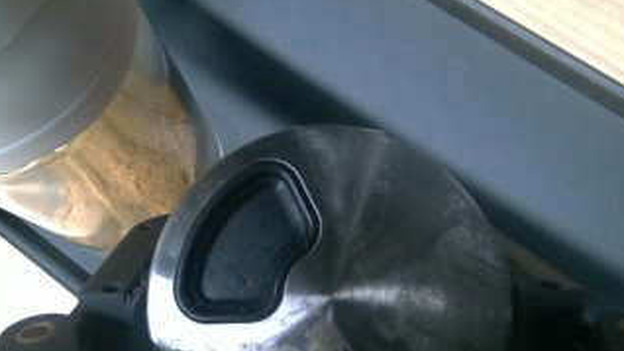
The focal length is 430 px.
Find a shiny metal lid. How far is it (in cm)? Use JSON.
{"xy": [332, 304], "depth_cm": 6.7}
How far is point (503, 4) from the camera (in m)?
0.223
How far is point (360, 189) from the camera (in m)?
0.073
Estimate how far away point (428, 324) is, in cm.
6.7
